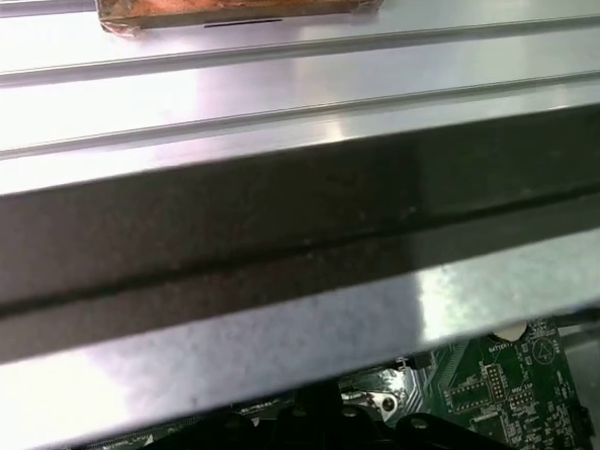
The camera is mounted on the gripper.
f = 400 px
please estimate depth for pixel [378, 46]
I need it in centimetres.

about 23.4cm

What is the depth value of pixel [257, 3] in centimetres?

about 21.8cm

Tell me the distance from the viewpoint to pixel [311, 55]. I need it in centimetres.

about 22.7cm

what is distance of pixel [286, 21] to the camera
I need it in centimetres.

about 22.7cm

